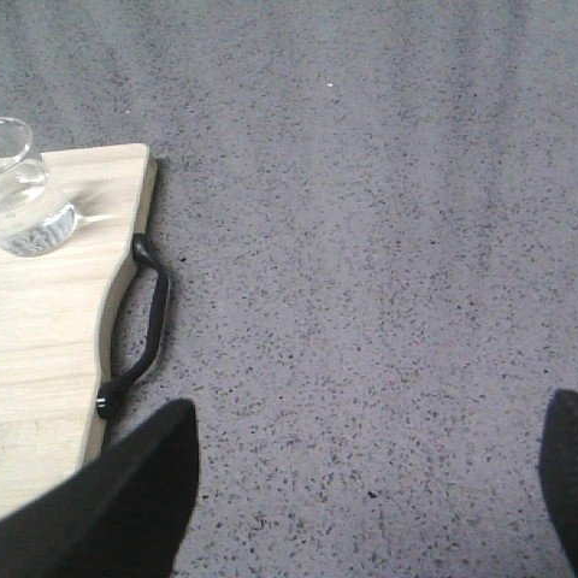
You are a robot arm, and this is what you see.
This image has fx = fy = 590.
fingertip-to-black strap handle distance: 206 millimeters
